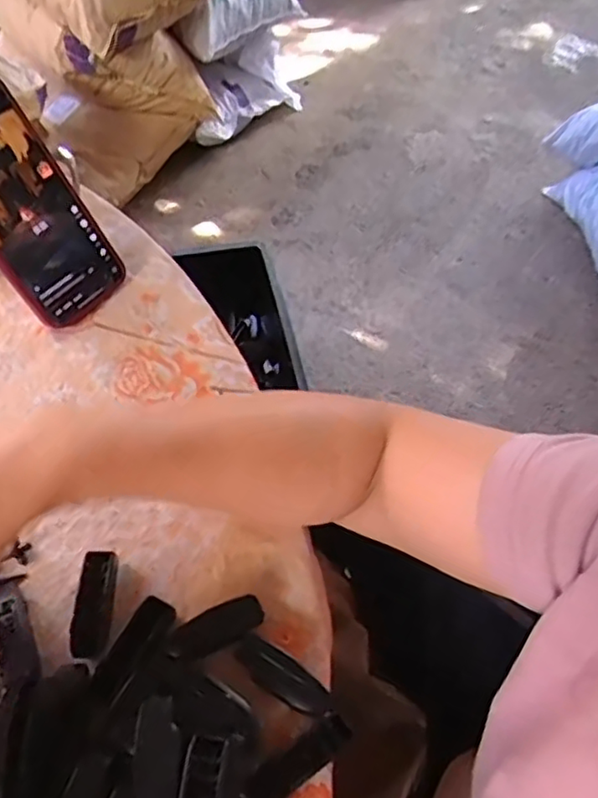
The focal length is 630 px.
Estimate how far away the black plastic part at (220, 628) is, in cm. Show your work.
Opposite edges: (166, 655), (260, 605)
True span ≈ 5.6 cm
Span in the image = √((260 - 166)² + (655 - 605)²) = 106 px
Depth = focal length · true span / span in the image = 630 · 5.6 / 106 = 33.3 cm
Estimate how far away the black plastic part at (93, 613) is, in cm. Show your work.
Opposite edges: (103, 551), (84, 660)
True span ≈ 6.0 cm
Span in the image = √((103 - 84)² + (660 - 551)²) = 111 px
Depth = focal length · true span / span in the image = 630 · 6.0 / 111 = 34.1 cm
